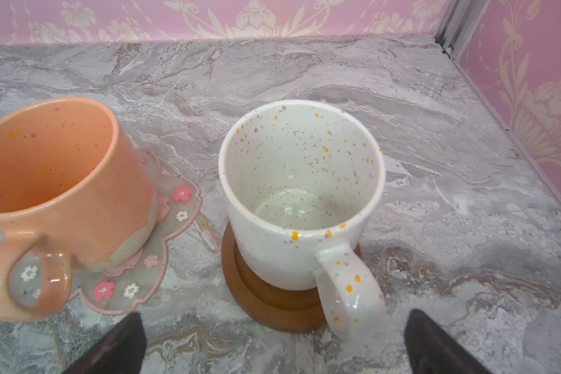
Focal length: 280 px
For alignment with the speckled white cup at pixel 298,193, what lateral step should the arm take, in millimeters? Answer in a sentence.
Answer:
It's 25 mm right.
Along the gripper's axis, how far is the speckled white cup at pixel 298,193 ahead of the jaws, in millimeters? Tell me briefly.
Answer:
Looks like 142 mm.
